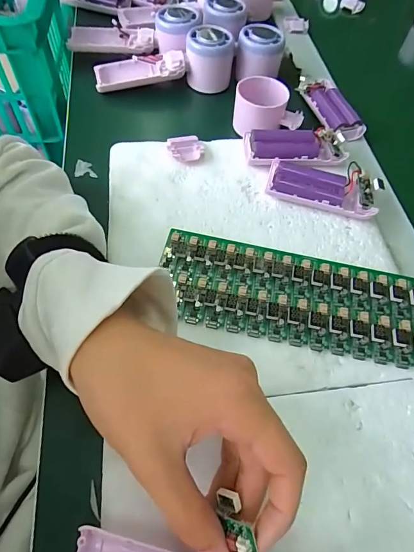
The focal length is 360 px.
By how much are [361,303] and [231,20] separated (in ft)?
1.291

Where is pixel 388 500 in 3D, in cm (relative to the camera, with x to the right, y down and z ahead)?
(11.4, 14.1, 22.2)

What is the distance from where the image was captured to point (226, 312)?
275 millimetres

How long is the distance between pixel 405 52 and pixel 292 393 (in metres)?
0.664

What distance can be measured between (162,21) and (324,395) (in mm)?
456

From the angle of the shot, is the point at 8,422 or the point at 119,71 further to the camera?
the point at 119,71

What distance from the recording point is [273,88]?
1.310 feet

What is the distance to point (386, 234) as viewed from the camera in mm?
342

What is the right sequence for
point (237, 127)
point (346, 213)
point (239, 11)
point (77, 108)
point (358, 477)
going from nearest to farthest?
1. point (358, 477)
2. point (346, 213)
3. point (237, 127)
4. point (239, 11)
5. point (77, 108)

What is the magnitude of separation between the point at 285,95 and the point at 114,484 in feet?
1.260

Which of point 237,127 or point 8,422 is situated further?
point 237,127

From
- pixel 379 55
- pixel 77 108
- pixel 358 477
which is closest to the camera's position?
pixel 358 477

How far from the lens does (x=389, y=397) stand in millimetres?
254

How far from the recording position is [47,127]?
51.6 cm

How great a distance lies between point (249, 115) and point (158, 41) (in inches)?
6.67

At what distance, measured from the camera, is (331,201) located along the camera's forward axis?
33.0cm

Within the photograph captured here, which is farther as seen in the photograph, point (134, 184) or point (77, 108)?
point (77, 108)

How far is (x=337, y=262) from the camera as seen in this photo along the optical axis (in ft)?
1.012

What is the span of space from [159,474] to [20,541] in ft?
0.626

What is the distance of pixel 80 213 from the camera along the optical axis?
260 millimetres

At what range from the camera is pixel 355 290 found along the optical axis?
28.4 cm

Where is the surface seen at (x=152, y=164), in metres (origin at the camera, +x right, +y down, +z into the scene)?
(-0.054, -0.112, 0.367)

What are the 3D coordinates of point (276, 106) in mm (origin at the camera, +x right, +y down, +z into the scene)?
(73, -177, 378)
